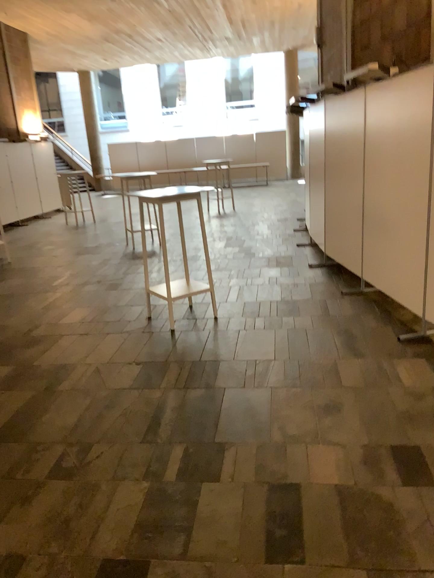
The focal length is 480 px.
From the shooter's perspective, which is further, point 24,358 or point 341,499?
point 24,358

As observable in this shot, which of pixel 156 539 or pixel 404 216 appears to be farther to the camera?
pixel 404 216

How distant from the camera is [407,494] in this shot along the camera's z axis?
2.07 m

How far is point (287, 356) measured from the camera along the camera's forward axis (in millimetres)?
3436

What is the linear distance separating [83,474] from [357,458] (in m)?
1.33

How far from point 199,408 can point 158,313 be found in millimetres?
1770

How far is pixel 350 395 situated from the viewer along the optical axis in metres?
2.88

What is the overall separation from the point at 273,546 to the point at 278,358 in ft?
5.39

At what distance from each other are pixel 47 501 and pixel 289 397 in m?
1.44

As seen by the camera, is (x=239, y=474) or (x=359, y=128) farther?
(x=359, y=128)

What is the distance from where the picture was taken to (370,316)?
4.03 m

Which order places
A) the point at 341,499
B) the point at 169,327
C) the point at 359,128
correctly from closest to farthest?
the point at 341,499
the point at 169,327
the point at 359,128

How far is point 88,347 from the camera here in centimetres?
389

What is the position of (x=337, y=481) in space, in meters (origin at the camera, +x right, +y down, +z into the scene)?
(0.55, 0.90, 2.18)

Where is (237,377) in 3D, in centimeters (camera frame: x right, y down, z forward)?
(14, 63, 321)

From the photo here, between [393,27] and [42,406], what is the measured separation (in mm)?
3913

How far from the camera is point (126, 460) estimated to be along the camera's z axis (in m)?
2.45

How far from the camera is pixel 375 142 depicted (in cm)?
414

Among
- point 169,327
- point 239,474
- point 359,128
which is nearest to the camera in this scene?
point 239,474

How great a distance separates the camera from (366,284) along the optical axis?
4.75 metres

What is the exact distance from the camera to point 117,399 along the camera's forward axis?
306 cm

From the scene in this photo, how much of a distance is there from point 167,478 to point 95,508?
349 mm

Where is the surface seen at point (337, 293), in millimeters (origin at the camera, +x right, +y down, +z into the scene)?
(1170, 105, 4668)
